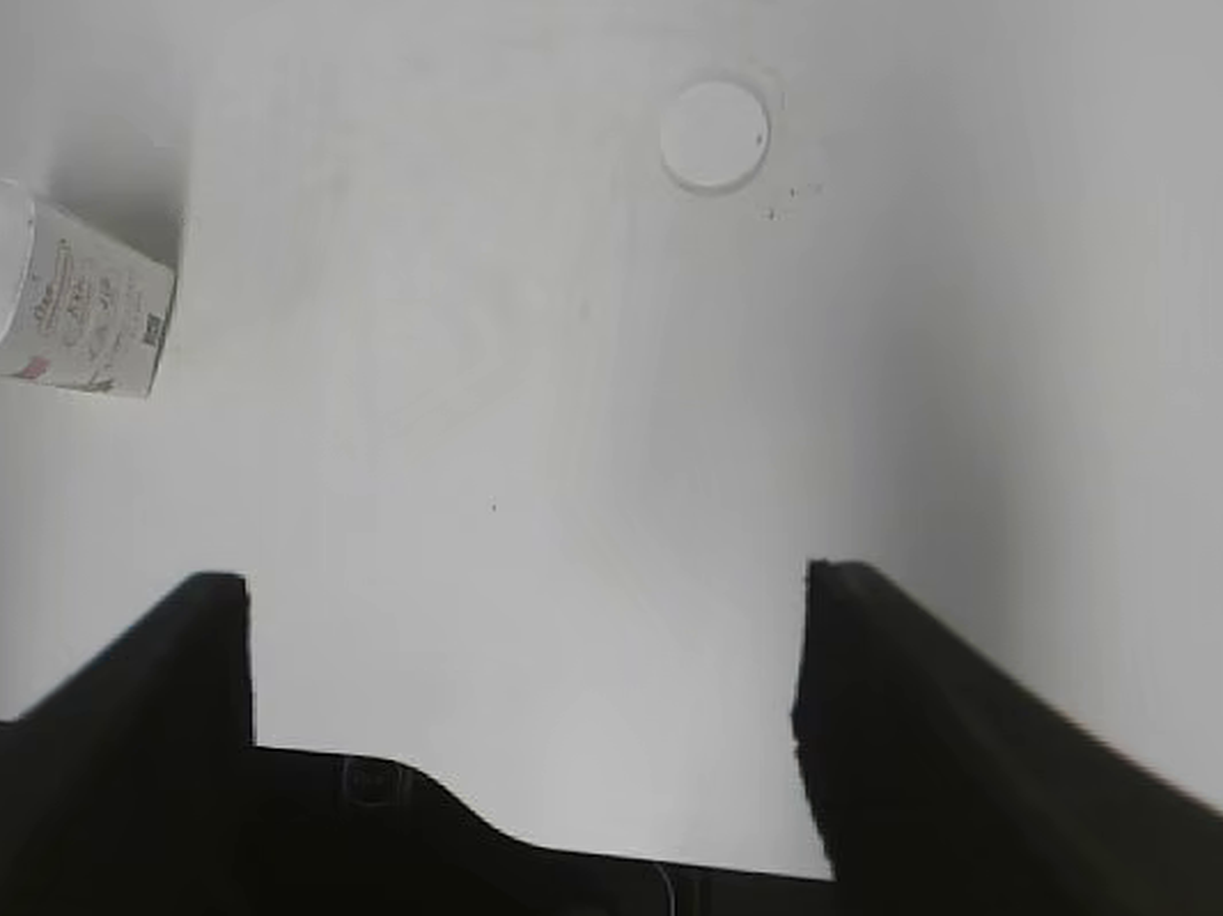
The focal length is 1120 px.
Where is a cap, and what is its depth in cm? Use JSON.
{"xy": [717, 132], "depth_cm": 40.9}
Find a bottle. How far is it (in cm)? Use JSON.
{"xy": [3, 288], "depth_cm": 34.4}
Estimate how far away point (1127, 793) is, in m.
0.077
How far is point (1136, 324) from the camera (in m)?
0.382
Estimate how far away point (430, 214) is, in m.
0.427
